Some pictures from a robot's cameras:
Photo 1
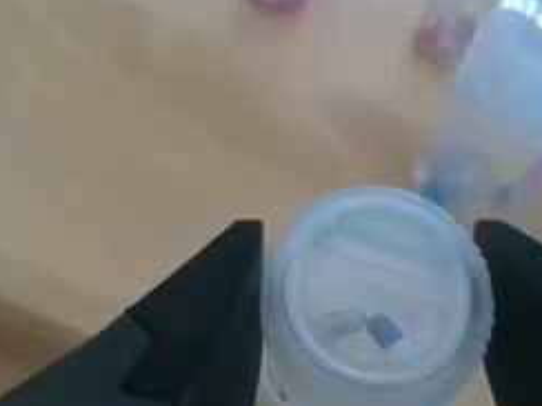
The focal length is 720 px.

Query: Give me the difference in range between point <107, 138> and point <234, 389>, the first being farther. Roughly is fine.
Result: 12 cm.
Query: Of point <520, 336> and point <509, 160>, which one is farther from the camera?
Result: Point <509, 160>.
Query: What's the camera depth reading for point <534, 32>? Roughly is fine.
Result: 17 cm.
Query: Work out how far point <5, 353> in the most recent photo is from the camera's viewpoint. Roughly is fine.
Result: 21 cm.
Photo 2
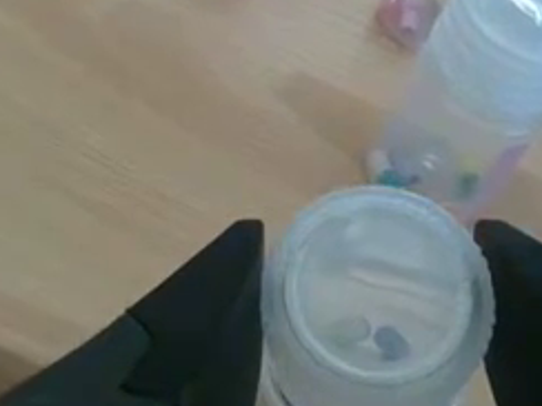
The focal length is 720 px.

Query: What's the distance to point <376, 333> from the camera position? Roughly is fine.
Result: 9 cm.
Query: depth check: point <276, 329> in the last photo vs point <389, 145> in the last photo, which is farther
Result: Point <389, 145> in the last photo.
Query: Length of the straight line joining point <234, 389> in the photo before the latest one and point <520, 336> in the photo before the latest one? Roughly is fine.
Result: 4 cm.
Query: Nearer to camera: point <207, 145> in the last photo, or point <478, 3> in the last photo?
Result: Point <478, 3> in the last photo.
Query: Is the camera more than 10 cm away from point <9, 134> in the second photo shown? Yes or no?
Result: Yes.
